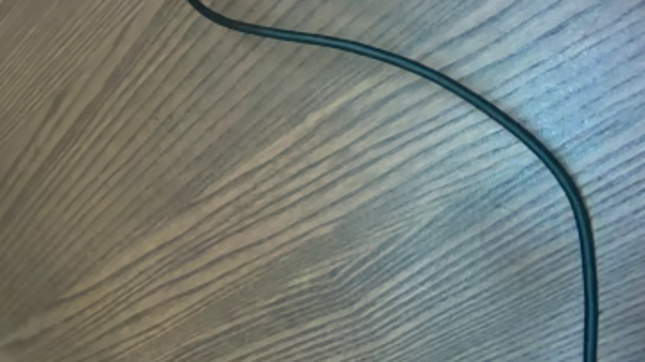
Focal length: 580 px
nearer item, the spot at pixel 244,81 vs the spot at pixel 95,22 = The spot at pixel 244,81
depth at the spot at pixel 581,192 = 0.243 meters
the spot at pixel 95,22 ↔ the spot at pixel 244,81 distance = 0.123 meters
